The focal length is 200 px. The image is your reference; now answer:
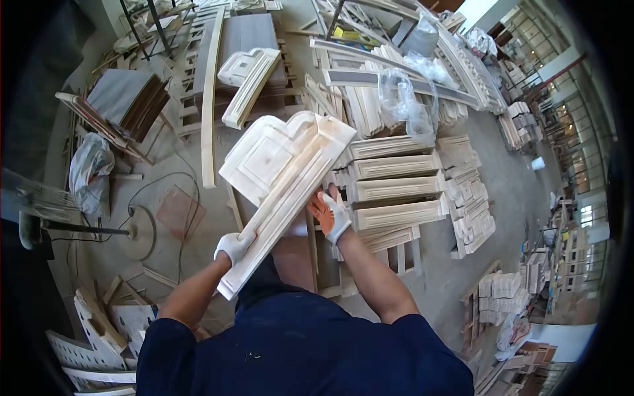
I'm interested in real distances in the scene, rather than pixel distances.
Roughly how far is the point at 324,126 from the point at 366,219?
49.3 cm

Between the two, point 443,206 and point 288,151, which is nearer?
point 288,151

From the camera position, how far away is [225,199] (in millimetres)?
1274

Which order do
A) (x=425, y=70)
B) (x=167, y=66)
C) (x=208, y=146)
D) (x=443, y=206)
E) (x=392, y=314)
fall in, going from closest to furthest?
(x=392, y=314), (x=208, y=146), (x=443, y=206), (x=425, y=70), (x=167, y=66)

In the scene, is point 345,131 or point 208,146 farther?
point 208,146

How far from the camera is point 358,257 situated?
0.45 metres

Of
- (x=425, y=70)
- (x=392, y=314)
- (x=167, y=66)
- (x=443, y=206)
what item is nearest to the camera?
(x=392, y=314)

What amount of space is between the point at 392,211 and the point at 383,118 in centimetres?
68.9

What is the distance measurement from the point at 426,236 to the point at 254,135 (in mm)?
1690

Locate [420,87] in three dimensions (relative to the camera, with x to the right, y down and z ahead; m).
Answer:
(0.755, -0.739, 1.128)

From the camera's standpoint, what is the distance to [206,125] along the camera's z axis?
2.946 feet

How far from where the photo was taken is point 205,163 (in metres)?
0.88

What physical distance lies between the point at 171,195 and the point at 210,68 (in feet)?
3.04

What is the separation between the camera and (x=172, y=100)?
138.4 centimetres

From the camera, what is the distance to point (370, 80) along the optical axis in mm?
993

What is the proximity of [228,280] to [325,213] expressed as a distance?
33.9cm

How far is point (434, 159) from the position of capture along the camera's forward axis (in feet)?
3.49

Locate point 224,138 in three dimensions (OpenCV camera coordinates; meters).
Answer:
(-0.650, -0.409, 1.388)

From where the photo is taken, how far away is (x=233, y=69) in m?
0.99

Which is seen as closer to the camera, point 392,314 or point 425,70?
point 392,314

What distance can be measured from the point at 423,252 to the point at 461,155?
1.01 meters

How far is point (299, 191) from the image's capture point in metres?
0.54

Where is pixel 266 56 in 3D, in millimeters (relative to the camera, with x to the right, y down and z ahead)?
(-280, -860, 1044)
